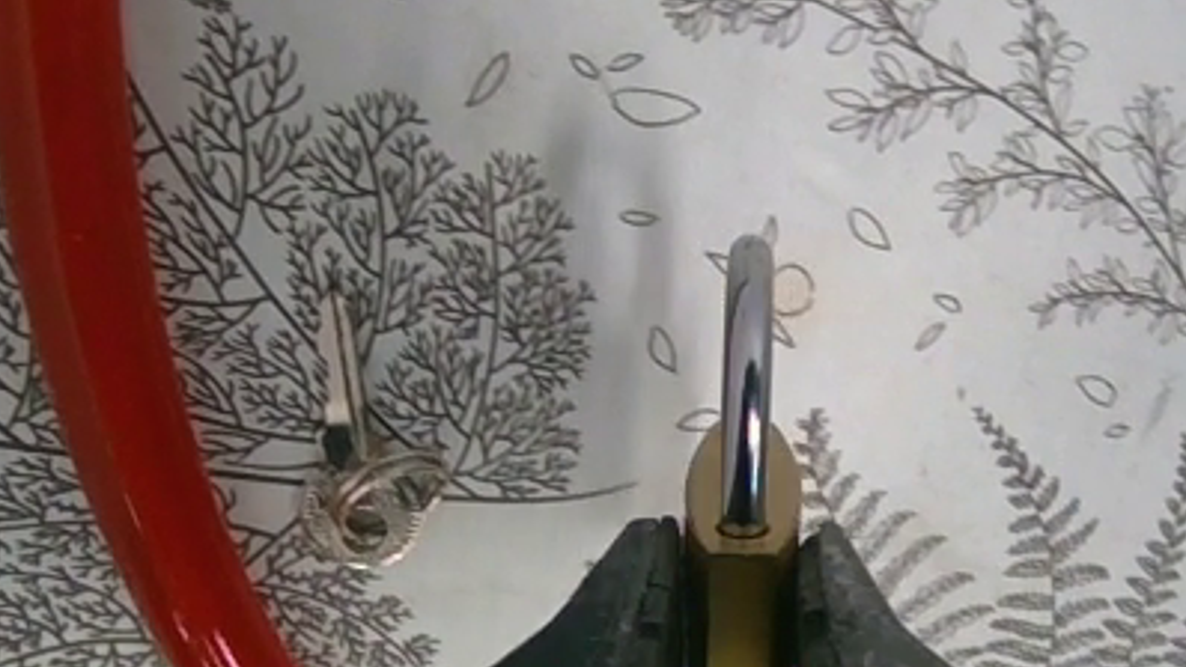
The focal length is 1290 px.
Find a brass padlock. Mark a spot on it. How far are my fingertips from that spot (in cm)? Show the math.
Where the fingertips would meet: at (732, 547), depth ≈ 14.9 cm
Brass padlock: at (740, 483), depth ≈ 12.9 cm
Ahead = object depth − fingertip depth = 12.9 − 14.9 = -2.0 cm
Right of the fingertips ≈ 0.1 cm
Down from the fingertips ≈ -0.9 cm
Straight-line distance = √(ahead² + right² + down²) = √((-2.0)² + 0.1² + (-0.9)²) = 2.2 cm
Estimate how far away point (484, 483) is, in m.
0.167
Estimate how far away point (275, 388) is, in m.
0.152
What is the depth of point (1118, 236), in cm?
19.6
